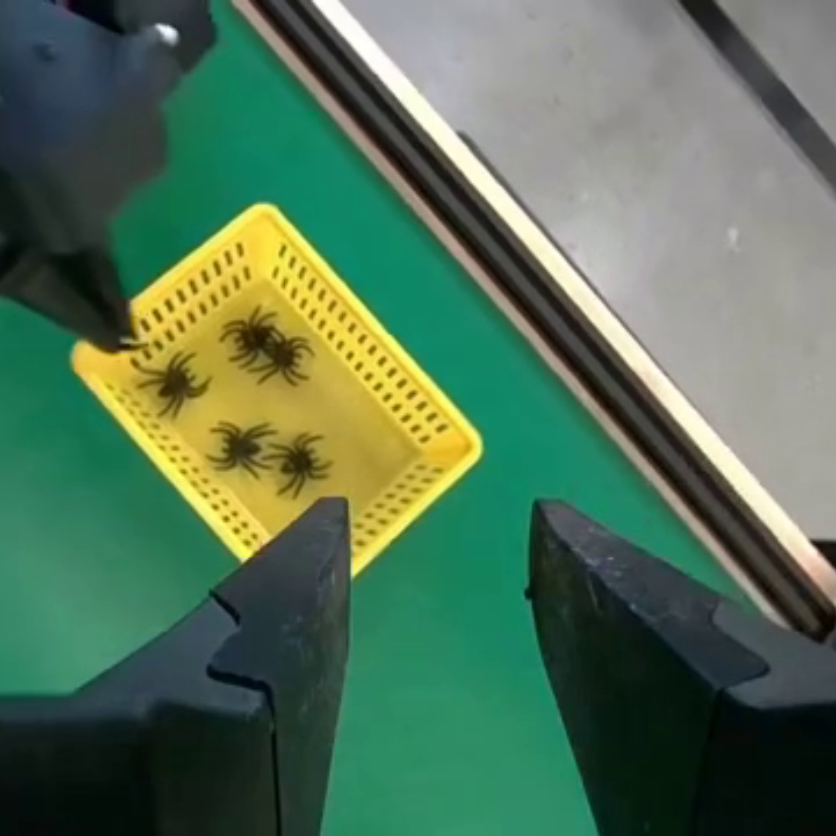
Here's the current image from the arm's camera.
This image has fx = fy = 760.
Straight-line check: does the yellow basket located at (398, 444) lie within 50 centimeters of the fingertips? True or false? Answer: true
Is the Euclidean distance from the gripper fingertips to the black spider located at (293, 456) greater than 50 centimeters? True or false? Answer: false
